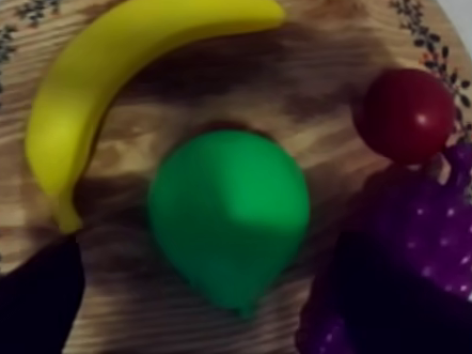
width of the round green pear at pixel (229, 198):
0.065 metres
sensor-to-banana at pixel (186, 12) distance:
0.182 metres
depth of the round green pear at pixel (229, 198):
0.154 metres
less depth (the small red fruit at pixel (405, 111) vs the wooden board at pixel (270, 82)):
the small red fruit
